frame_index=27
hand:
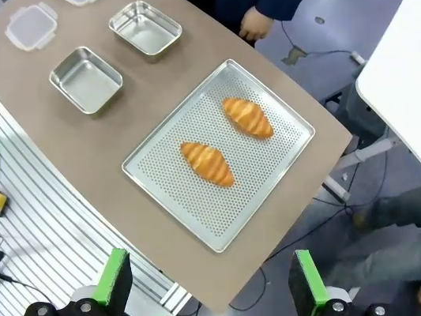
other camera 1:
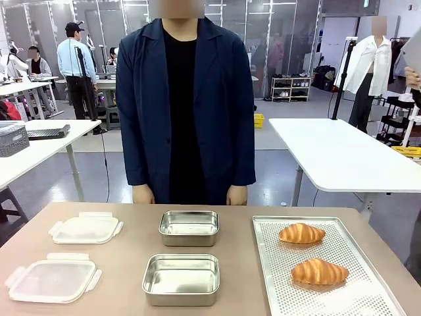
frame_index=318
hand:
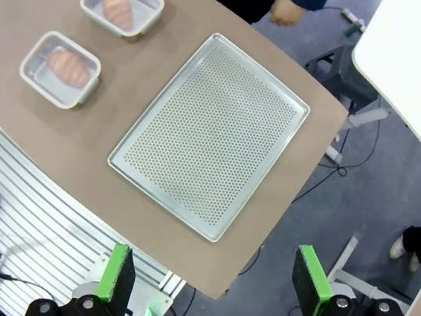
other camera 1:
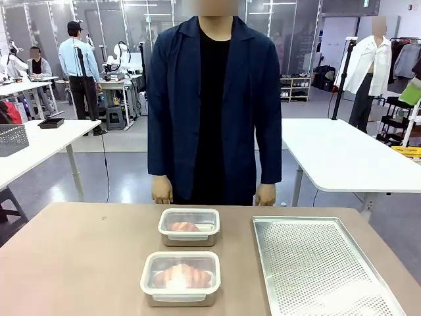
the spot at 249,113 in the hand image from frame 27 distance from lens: 66.8 centimetres
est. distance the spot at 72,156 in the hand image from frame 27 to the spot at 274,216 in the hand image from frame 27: 51.1 centimetres
